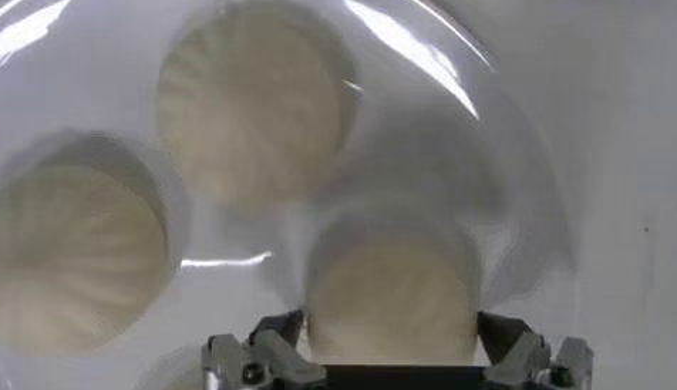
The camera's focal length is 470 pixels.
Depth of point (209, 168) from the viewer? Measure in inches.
Close to 8.5 in.
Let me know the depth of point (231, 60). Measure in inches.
Approximately 8.2 in.
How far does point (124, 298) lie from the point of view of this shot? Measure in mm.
Looks like 213 mm.
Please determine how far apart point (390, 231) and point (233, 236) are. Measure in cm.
The distance is about 7.8 cm.
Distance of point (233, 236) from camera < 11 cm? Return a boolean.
false
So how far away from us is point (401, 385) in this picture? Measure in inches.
Depth: 5.9 in.
